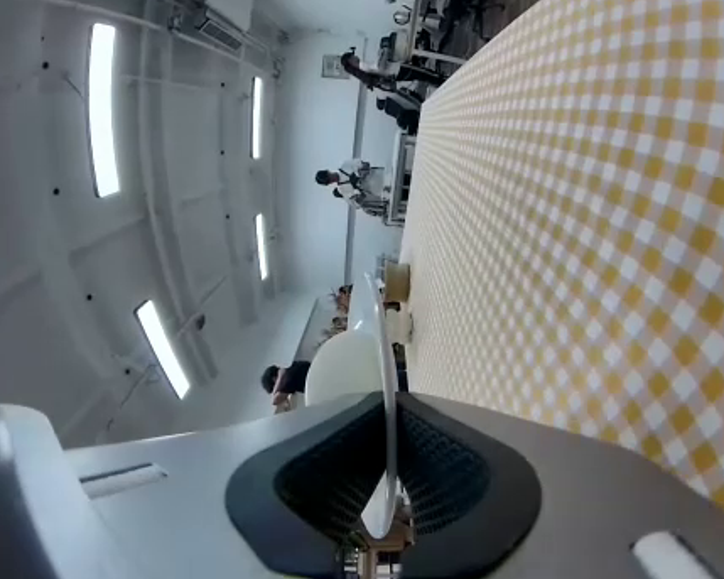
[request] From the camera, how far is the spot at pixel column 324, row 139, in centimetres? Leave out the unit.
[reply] 438.9
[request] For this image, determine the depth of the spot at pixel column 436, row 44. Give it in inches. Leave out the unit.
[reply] 116.6
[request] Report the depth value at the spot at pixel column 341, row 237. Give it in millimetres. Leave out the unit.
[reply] 5446
